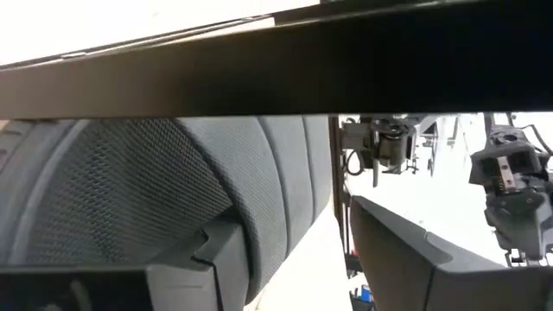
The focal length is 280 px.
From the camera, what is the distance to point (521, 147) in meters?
0.336

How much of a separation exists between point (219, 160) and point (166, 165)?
2.2cm

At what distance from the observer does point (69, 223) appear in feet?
0.308

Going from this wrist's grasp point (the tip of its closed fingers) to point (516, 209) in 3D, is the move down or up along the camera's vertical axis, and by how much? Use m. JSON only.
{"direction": "down", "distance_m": 0.043}

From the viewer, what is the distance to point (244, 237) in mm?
82

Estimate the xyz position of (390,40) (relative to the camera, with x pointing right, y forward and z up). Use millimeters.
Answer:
(16, 39, 17)

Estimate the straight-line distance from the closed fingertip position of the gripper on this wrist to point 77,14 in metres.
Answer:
0.126

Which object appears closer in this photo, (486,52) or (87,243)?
(486,52)

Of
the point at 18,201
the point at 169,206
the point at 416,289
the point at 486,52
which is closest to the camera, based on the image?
the point at 486,52

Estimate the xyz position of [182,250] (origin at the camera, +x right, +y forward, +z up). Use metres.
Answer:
(-0.022, 0.063, -0.021)

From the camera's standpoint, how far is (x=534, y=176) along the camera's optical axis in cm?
33.7

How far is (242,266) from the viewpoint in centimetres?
7.7

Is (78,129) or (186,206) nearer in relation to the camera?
(78,129)

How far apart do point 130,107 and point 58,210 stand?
0.055 m

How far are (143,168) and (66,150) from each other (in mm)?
24

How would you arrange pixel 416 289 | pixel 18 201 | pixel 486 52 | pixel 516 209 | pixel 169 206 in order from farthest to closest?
pixel 516 209
pixel 169 206
pixel 18 201
pixel 416 289
pixel 486 52

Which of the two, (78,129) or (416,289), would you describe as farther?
(78,129)

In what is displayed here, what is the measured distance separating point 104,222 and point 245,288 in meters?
0.059

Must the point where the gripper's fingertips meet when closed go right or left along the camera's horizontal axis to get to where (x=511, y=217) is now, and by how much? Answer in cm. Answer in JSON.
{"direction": "right", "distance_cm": 27.3}

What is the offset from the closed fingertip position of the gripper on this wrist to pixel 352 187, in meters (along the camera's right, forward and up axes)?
(0.159, 0.538, -0.050)

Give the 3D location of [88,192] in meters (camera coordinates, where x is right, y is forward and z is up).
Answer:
(-0.066, 0.096, -0.012)

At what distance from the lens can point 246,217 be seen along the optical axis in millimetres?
85

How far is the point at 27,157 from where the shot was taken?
0.289 feet

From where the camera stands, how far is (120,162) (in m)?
0.099

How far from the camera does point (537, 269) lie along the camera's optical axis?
0.121ft

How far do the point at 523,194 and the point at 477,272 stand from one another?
38.9 cm
